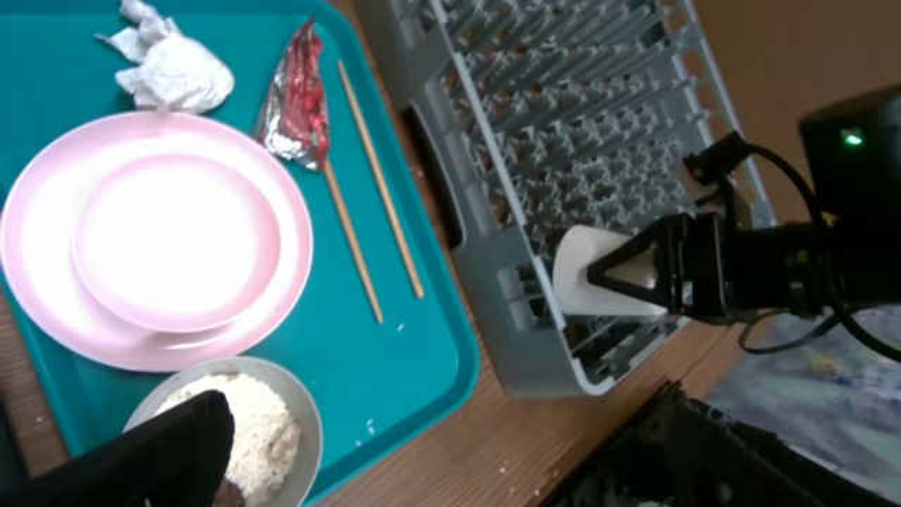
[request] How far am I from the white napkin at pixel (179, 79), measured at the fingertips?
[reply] 13.8 in.
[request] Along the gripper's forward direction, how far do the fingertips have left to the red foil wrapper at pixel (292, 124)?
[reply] 12.1 in.
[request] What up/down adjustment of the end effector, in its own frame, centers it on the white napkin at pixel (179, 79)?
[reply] Up 1.6 in.
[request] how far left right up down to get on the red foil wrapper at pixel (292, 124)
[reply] Left 5.1 in, up 0.2 in.
